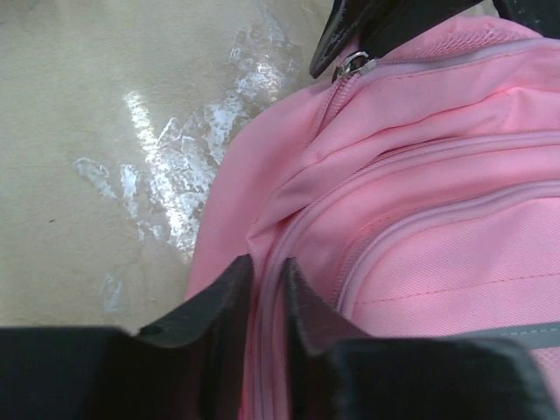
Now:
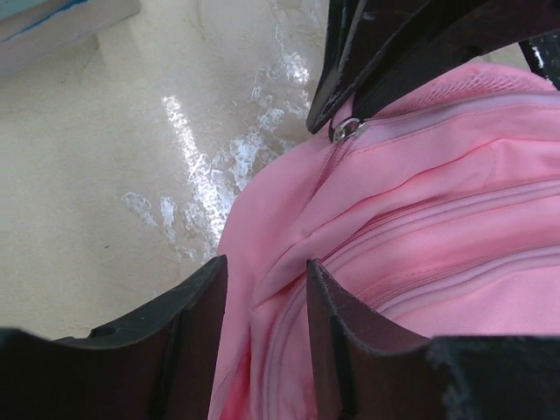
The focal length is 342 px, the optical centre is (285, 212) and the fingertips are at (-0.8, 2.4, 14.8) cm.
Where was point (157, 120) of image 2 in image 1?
[120, 76]
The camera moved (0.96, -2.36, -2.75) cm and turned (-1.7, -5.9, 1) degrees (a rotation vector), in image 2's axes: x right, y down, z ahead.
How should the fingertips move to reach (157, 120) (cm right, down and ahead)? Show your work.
Match in image 1: (120, 76)
Lens distortion: small
Corrected for the turn = (120, 76) rotated by (1.7, 5.9, -1) degrees = (158, 73)
Shift in y = 73 − 120 = -47 px
Pixels from centre = 73 − 212 = -139 px
Depth = (focal length × move down − pixels from centre × move ahead) / shift = (342 × (-2.36) − (-139) × (-2.75)) / (-47) = (-807.12 − 382.25) / (-47) = -1189.37 / (-47) = 25.3 cm
Right of the camera = (x − centre x) × depth / focal length = (157 − 285) × 25.3 / 342 = -9.5 cm
Down from the camera = (y − centre y) × depth / focal length = (120 − 212) × 25.3 / 342 = -6.8 cm
Offset = (right, down, depth) − fingertips = (-9.5, -6.8, 25.3) − (-0.8, 2.4, 14.8) = (-8.7, -9.2, 10.5) cm
If I closed now, would that point be between the fingertips? no
